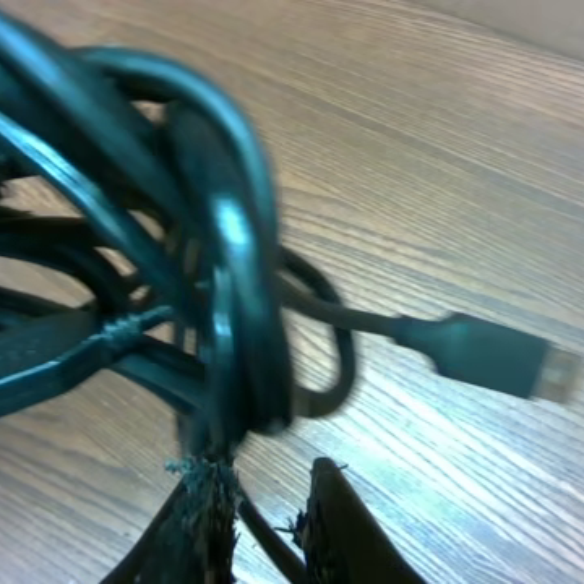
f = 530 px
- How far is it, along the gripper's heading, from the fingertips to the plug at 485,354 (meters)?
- Looking down the gripper's axis, the fingertips are behind the plug at 485,354 by 0.025 m.
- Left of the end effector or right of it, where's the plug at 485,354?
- Measured against the claw, the plug at 485,354 lies right.
